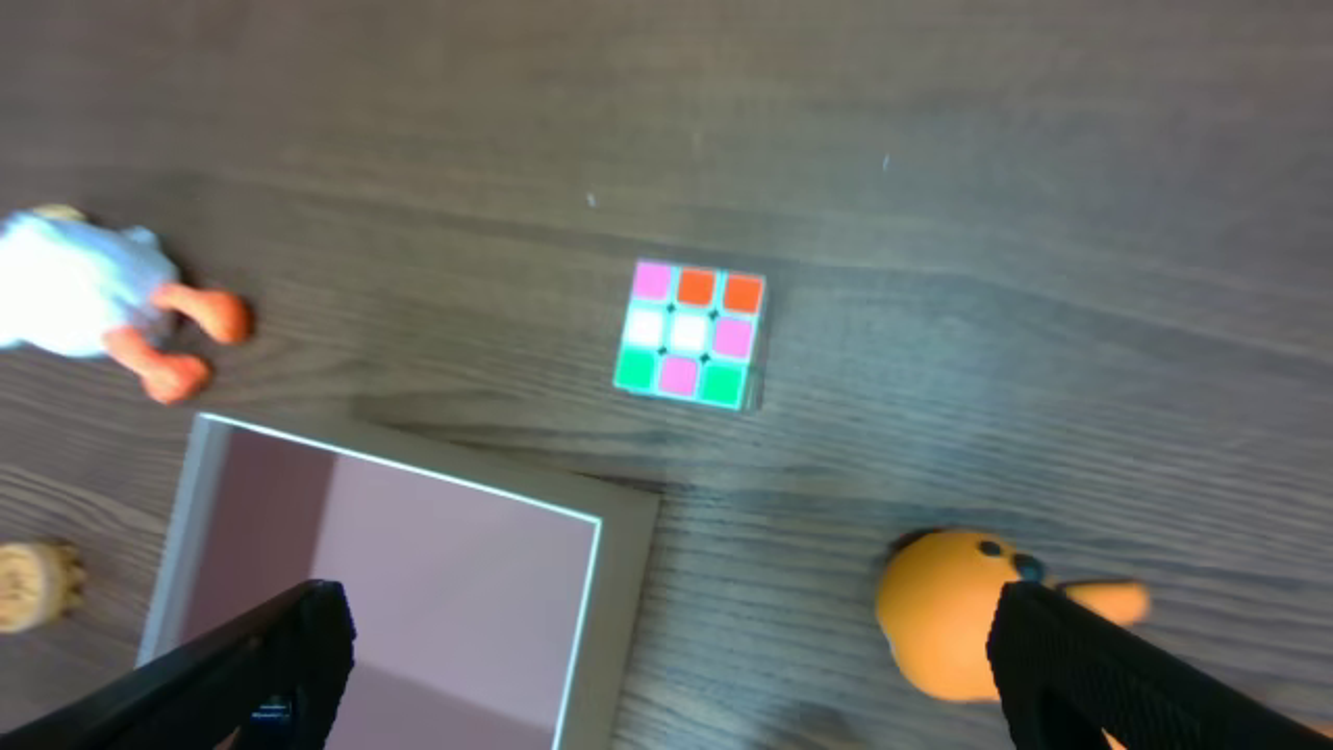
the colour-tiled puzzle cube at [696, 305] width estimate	5.7 cm
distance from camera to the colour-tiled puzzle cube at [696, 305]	28.1 cm
